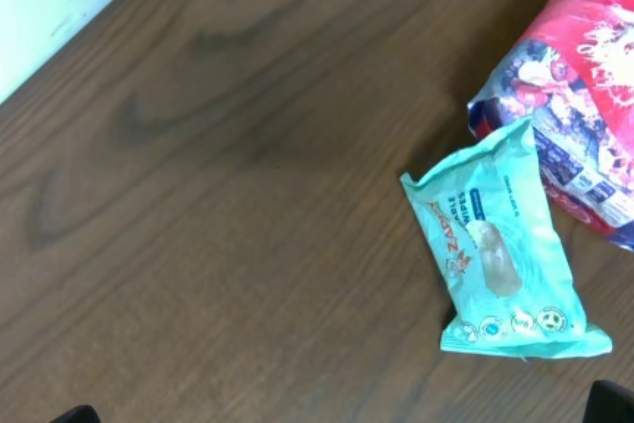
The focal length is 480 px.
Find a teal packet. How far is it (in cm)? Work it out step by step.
Location: (479, 197)
Opposite edges: (455, 153), (530, 355)
Span in pixels = √((530 − 455)² + (355 − 153)²) = 215 px
Real span ≈ 11.6 cm
Distance from the camera = focal length × real span ÷ span in pixels = 480 × 11.6 ÷ 215 = 25.9 cm
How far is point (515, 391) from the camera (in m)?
0.273
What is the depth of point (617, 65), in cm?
22.8
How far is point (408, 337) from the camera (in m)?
0.284
